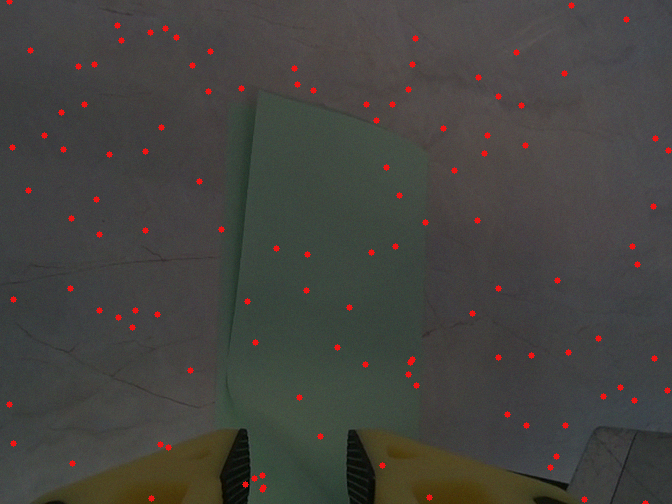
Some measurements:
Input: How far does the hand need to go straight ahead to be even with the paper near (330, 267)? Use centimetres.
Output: 10.0
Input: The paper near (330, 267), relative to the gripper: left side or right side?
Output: right
